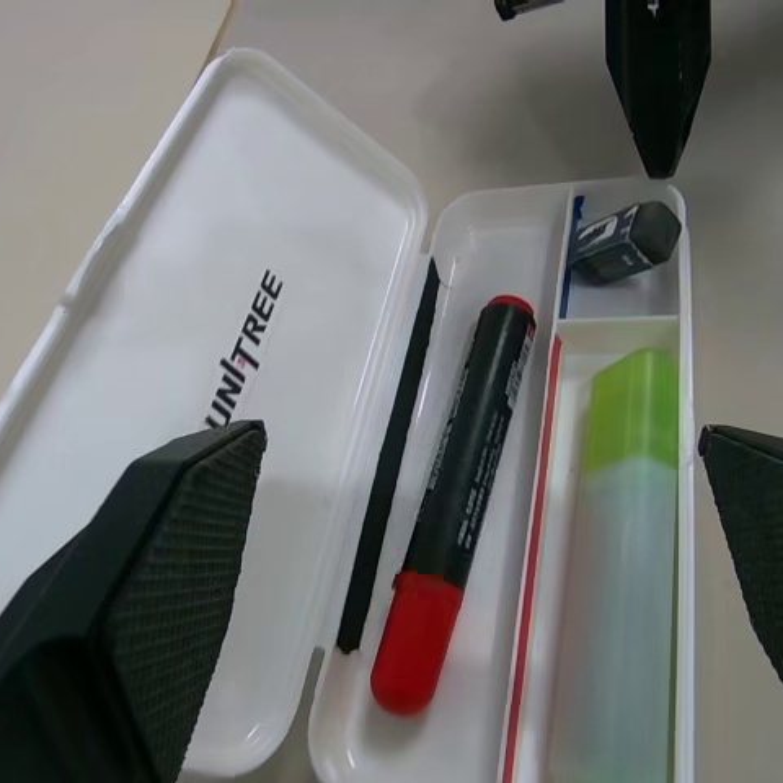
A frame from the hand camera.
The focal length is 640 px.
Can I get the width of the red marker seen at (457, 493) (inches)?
0.6 in
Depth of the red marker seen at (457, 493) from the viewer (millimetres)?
157 mm
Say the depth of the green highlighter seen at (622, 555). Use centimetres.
13.9 cm
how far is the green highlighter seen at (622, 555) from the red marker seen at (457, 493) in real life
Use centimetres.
4.2 cm
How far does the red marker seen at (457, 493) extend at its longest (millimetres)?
111 mm
